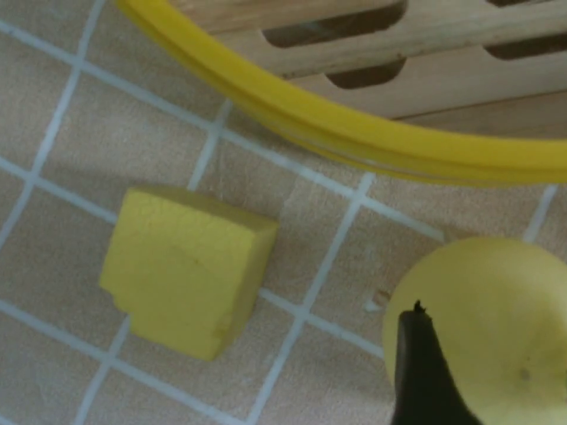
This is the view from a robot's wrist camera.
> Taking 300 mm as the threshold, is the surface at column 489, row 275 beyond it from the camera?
no
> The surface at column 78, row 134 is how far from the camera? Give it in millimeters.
193
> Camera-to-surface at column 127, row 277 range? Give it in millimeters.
149
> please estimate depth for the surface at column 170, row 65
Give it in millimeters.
184
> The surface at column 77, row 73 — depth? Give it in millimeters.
192
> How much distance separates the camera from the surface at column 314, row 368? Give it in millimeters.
176
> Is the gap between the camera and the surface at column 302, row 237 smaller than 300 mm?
yes
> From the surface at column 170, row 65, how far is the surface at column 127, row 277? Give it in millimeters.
77
